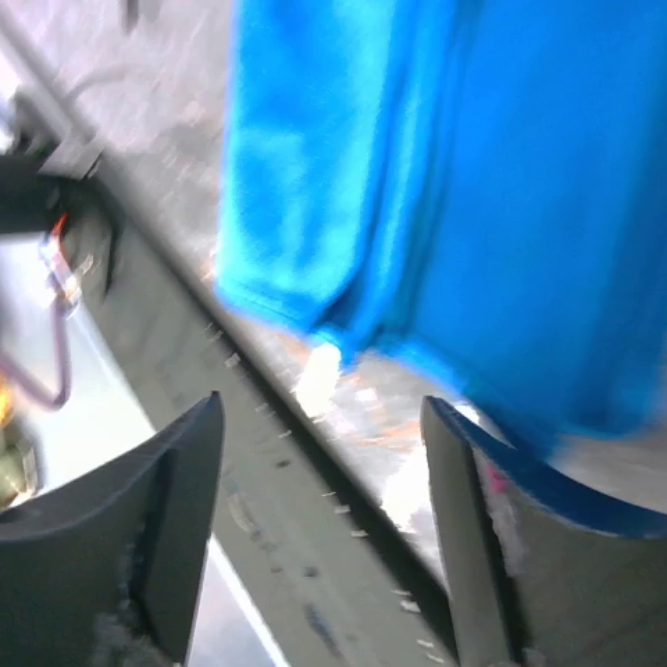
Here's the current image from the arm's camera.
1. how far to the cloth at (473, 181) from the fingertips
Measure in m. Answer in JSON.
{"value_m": 0.074}
